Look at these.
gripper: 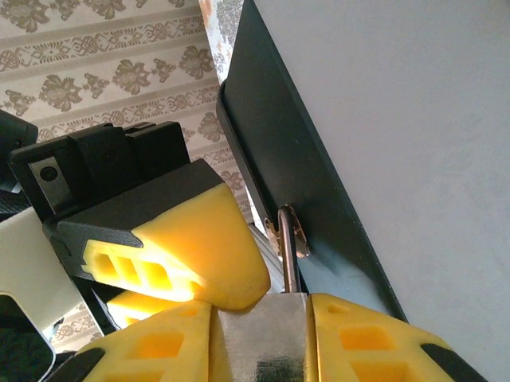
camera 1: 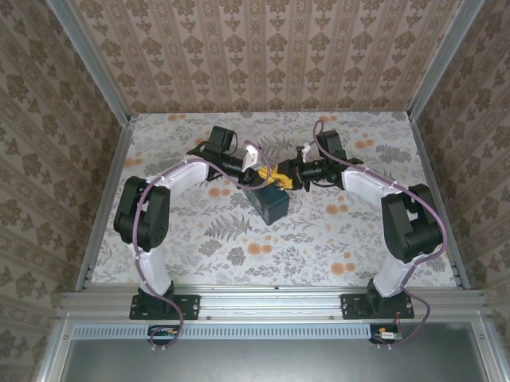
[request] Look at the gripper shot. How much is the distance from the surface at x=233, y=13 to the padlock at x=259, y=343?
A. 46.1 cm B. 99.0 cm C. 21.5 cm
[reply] A
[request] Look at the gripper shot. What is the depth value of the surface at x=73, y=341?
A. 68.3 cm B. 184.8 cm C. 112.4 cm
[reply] A
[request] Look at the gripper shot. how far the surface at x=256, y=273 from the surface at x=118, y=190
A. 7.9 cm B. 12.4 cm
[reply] A
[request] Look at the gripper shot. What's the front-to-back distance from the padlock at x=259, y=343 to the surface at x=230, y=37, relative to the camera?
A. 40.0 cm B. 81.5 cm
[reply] A
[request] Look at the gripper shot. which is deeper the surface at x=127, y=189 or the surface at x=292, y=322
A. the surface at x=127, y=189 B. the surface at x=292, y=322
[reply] A
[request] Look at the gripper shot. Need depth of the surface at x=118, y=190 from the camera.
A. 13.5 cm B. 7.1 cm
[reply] A
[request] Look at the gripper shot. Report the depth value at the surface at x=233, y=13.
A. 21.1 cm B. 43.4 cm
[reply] B
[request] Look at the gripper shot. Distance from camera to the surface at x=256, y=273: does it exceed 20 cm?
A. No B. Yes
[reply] A
